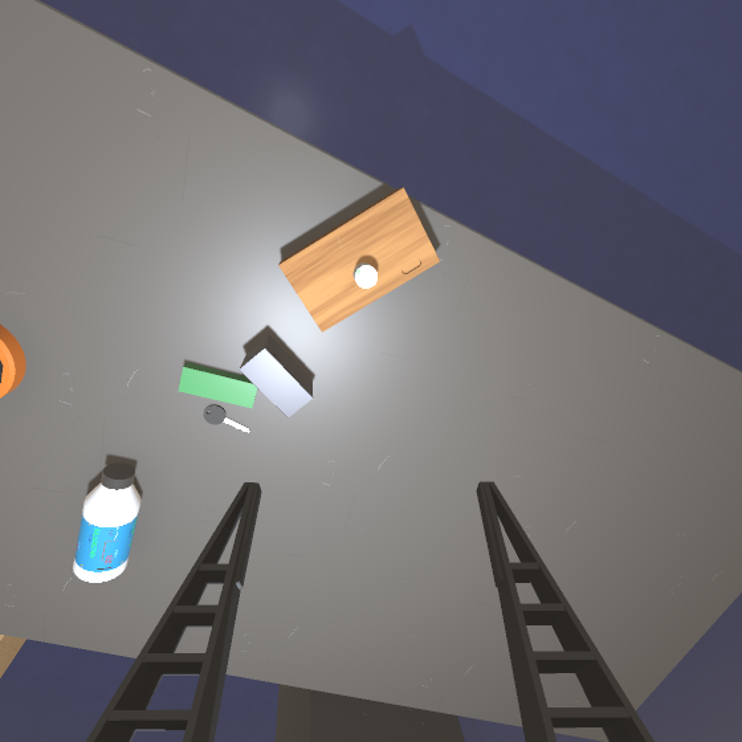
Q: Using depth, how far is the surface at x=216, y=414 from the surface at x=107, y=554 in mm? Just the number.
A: 189
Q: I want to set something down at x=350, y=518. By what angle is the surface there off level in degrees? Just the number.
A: 0
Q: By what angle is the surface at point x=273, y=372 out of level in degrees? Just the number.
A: 0
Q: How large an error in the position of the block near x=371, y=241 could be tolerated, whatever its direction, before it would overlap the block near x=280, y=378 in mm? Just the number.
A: 50
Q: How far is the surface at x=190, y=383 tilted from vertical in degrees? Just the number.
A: 90
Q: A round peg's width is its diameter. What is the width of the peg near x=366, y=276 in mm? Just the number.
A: 21
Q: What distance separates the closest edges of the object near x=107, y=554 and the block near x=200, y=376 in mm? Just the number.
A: 105
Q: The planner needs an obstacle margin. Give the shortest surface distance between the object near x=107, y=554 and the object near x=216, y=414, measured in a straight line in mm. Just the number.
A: 91
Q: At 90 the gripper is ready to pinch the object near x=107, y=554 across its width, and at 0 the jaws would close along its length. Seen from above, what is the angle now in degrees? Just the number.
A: 70
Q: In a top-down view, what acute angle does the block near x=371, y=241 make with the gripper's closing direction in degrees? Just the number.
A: 30
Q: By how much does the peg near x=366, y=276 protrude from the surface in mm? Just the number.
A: 19
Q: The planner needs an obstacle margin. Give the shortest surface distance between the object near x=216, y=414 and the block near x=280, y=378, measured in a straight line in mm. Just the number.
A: 58
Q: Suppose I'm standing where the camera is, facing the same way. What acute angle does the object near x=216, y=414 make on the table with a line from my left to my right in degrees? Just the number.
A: 19
